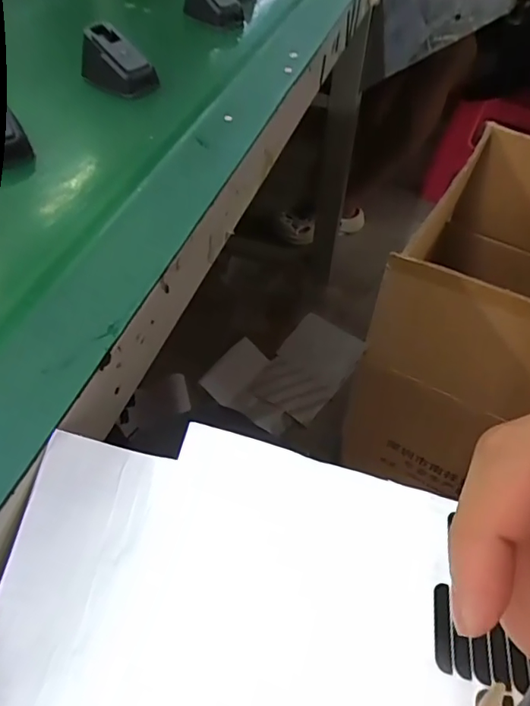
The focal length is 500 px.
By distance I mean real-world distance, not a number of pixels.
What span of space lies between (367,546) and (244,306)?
3.469 ft

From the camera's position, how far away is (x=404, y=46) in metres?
0.83

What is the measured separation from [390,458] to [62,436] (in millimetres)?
665

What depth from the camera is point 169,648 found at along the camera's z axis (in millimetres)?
227

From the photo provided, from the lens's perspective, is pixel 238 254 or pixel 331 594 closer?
pixel 331 594

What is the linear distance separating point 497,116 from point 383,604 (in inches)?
62.40

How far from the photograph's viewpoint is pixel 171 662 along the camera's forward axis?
224 mm

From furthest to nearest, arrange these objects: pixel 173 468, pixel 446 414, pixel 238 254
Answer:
1. pixel 238 254
2. pixel 446 414
3. pixel 173 468

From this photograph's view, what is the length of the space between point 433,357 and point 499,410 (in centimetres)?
10.2

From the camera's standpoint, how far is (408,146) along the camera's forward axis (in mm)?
1463

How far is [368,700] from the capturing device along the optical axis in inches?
8.55

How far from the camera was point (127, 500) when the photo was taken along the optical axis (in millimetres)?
248

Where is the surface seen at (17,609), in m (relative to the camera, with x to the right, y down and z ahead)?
(-0.105, 0.109, 0.215)

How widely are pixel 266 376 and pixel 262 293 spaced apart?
11.52 inches

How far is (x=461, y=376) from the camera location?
2.048 feet

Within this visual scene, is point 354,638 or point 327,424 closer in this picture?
point 354,638

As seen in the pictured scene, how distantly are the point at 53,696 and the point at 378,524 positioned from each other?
0.537 feet

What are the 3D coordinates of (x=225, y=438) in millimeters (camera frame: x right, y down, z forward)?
(-21, 46, 270)

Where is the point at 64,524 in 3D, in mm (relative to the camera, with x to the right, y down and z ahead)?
(-92, 79, 232)

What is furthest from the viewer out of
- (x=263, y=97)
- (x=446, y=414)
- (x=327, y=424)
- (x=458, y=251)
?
(x=327, y=424)

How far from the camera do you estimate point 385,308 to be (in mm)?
620

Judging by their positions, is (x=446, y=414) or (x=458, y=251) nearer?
(x=446, y=414)

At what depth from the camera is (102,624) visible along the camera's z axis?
226mm
